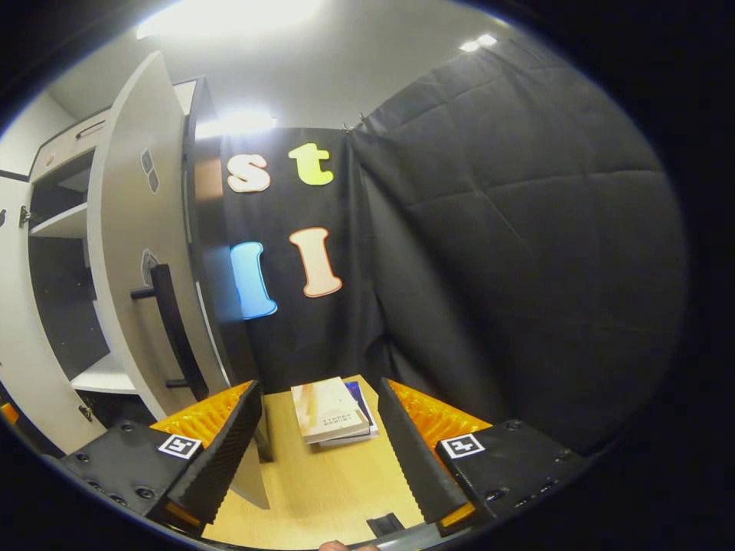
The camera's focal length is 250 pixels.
camera range to the surface at column 354, row 431: 53 centimeters.
camera depth of the surface at column 358, row 448: 53 centimeters.
the surface at column 166, row 379/the surface at column 356, row 343 closer to camera: The surface at column 166, row 379.
depth to the surface at column 350, row 189: 113 centimeters.
the surface at column 339, row 407 depth estimate: 59 centimeters.
the surface at column 247, row 418 depth: 10 centimeters.
the surface at column 356, row 343 ↔ the surface at column 247, row 418 distance: 102 centimeters.
